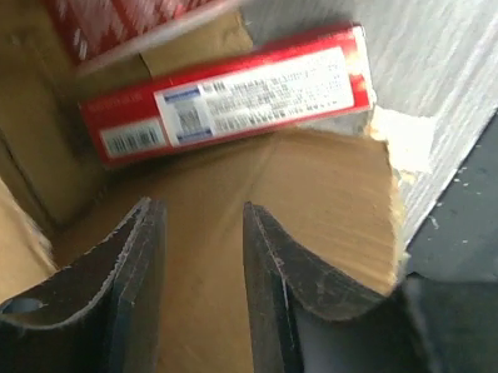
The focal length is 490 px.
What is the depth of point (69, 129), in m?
0.35
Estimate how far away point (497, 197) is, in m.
0.34
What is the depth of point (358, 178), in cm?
27.7
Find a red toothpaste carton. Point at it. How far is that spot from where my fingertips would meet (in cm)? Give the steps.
Where the fingertips would meet: pixel (202, 208), depth ≈ 14.9 cm
Red toothpaste carton: pixel (308, 76), depth ≈ 29.2 cm
Ahead = object depth - fingertip depth = 29.2 - 14.9 = 14.3 cm
Right of the fingertips ≈ 5.9 cm
Down from the fingertips ≈ -6.0 cm
Total distance = sqrt(ahead^2 + right^2 + down^2) = sqrt(14.3^2 + 5.9^2 + (-6.0)^2) = 16.6 cm
